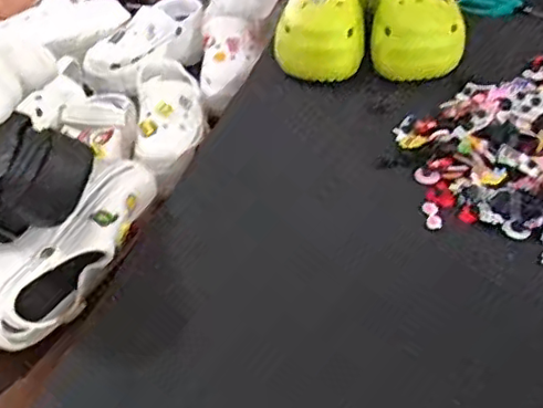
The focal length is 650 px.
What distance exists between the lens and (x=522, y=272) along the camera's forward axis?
0.59 m

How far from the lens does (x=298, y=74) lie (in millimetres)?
843

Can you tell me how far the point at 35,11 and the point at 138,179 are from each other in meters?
0.49

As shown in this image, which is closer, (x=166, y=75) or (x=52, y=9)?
(x=166, y=75)

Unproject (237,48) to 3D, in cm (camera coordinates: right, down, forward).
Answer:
(-5.2, -23.4, 100.1)

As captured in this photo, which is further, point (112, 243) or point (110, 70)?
point (110, 70)

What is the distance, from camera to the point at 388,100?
0.80m

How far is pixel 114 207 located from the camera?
682 mm

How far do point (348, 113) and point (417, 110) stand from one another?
3.33 inches

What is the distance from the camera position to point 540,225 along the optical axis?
0.61 metres

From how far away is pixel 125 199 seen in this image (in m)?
0.70

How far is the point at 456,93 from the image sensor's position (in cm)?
79.6

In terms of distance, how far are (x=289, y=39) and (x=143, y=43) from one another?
1.146 ft

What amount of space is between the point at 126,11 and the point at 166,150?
0.38 meters

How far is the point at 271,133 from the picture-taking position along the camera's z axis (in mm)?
889

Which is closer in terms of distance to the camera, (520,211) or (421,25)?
(520,211)

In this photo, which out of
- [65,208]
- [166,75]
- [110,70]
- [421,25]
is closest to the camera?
[65,208]

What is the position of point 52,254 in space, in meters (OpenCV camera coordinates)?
(-0.219, 0.051, 0.641)

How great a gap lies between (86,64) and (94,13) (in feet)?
0.33

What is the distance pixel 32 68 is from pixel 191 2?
558mm

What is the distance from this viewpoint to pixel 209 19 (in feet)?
3.40

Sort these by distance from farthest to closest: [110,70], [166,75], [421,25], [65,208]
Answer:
[110,70]
[166,75]
[421,25]
[65,208]

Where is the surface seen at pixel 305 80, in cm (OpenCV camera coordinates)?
(4.3, -15.7, 84.5)
